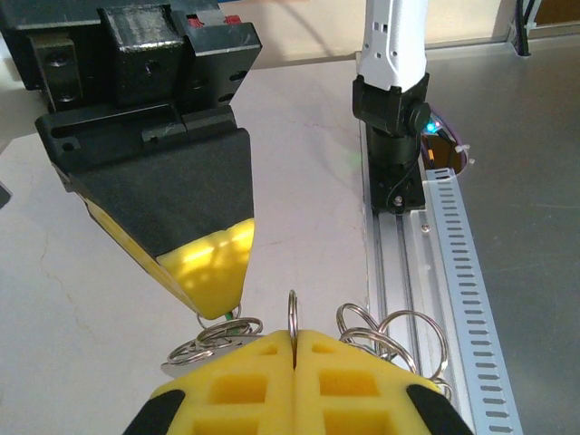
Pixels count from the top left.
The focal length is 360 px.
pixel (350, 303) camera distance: 15.7 inches.
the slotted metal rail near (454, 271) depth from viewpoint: 16.2 inches.
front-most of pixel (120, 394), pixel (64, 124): Pixel (64, 124).
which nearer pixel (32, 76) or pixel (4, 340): Pixel (32, 76).
